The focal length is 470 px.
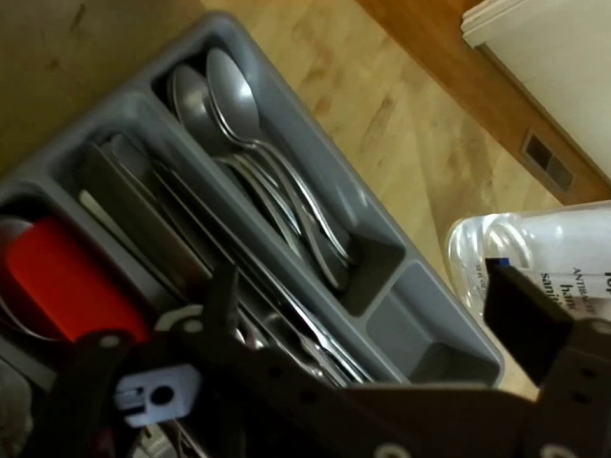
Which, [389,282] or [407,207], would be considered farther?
[407,207]

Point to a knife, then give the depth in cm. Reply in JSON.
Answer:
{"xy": [147, 220], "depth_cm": 24.7}

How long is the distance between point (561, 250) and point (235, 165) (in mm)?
226

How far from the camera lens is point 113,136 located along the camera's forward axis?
0.250 metres

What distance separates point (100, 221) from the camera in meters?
0.250

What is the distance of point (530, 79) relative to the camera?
1791 millimetres

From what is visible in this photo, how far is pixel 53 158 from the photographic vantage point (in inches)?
9.10

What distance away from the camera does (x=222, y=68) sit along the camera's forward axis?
0.273 m

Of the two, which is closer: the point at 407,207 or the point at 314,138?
the point at 314,138

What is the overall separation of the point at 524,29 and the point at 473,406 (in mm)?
1829

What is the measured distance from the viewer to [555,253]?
333mm

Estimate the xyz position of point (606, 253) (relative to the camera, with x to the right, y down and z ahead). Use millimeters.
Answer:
(188, 15, 308)

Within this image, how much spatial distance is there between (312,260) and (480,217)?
0.171m

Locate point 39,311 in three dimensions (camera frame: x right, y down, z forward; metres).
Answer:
(-0.128, 0.040, 0.216)

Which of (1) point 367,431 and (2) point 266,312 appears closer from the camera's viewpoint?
(1) point 367,431

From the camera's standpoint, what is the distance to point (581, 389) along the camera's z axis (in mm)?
90

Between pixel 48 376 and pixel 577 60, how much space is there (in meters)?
1.872

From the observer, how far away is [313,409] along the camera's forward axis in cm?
8.1
